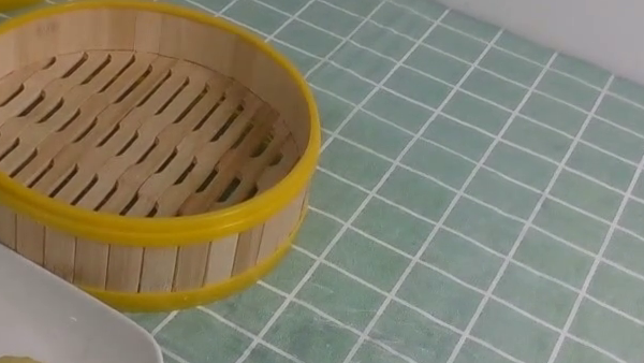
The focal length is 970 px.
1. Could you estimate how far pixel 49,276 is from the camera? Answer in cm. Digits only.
51.9
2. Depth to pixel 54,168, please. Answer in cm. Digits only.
57.9
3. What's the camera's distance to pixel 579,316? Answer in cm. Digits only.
61.8
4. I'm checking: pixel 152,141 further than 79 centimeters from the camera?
No
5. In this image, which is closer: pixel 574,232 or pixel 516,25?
pixel 574,232
